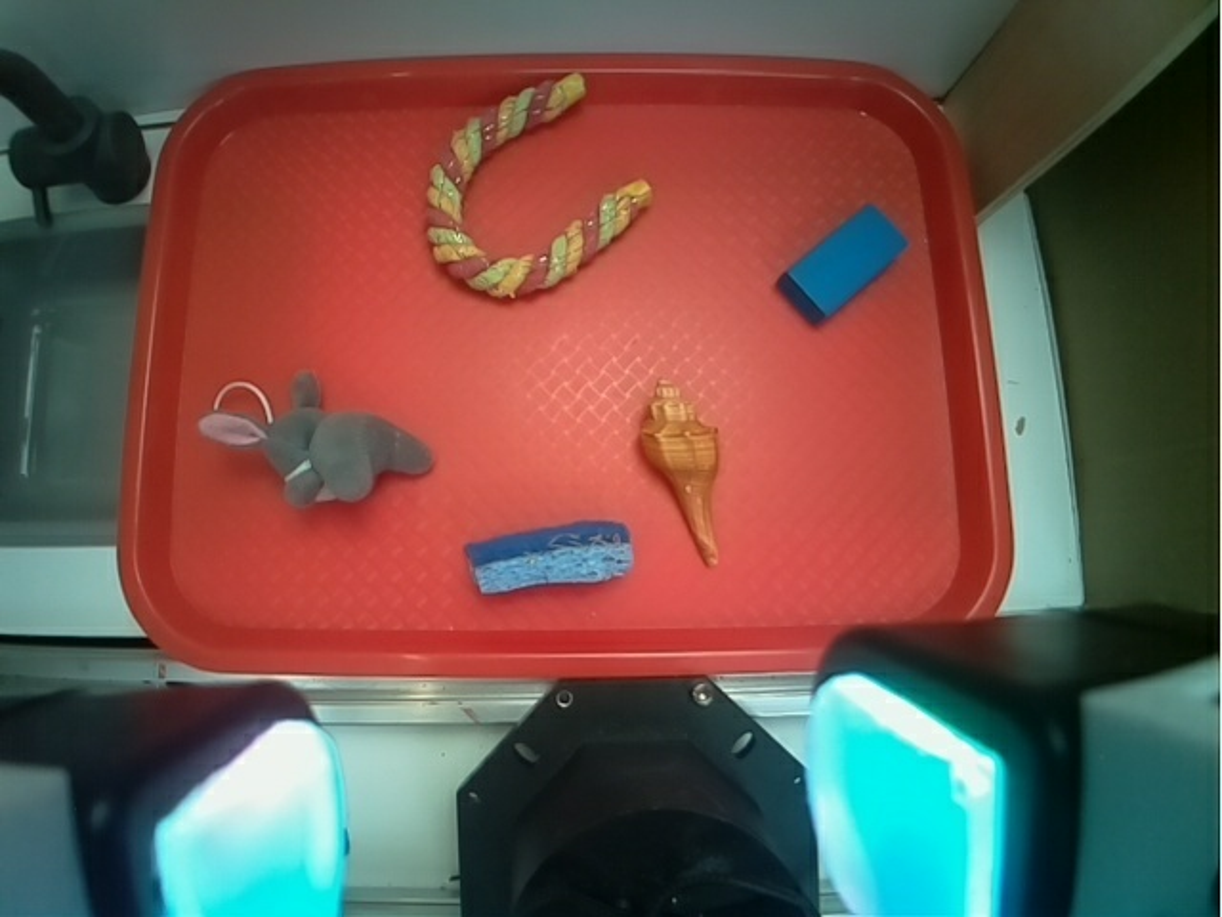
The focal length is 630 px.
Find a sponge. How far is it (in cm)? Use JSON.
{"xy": [550, 558], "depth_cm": 27.8}
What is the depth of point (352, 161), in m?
0.315
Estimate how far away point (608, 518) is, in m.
0.298
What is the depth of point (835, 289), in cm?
30.4
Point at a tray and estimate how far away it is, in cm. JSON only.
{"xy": [573, 648], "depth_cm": 27.9}
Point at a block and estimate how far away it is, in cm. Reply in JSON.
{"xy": [841, 262], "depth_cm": 30.5}
